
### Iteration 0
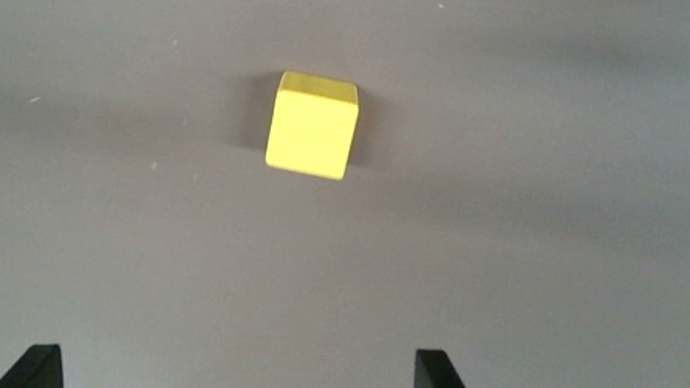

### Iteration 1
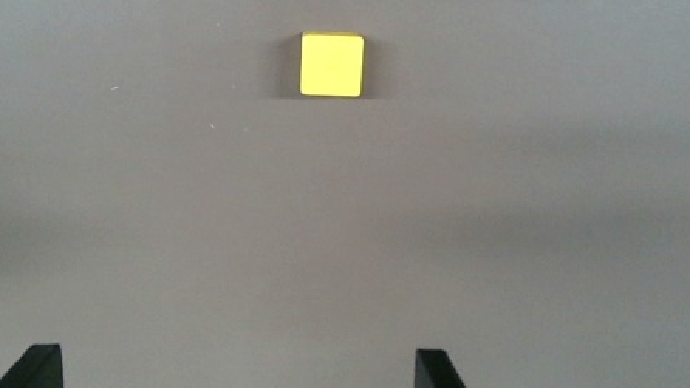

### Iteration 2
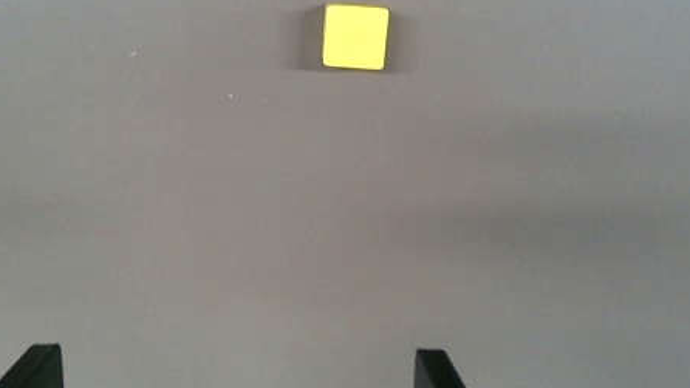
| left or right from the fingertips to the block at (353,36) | Right. |
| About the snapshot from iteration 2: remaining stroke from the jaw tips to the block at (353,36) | 0.338 metres. |
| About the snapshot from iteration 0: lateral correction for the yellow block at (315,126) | Right by 0.031 metres. |
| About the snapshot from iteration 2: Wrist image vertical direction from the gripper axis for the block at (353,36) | Up. |
